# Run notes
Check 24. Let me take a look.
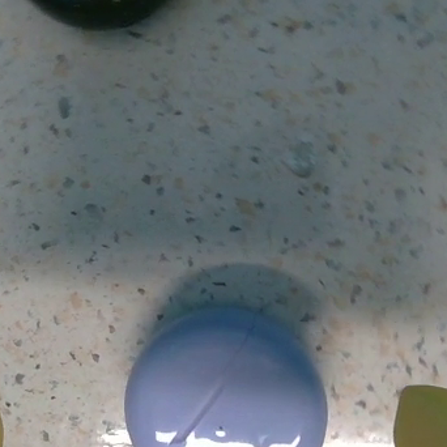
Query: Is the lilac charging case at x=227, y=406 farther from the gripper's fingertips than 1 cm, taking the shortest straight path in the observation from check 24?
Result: yep
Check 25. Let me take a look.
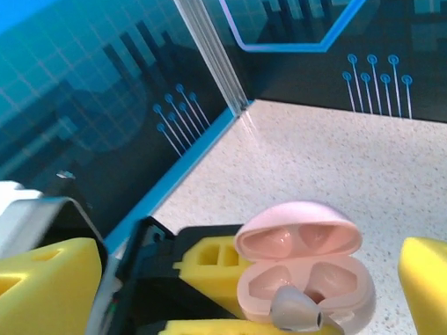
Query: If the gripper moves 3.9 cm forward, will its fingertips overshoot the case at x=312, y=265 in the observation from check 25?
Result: yep
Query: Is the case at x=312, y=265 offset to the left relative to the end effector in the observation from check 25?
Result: nope
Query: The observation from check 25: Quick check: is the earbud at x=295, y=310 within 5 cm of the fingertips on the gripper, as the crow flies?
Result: yep
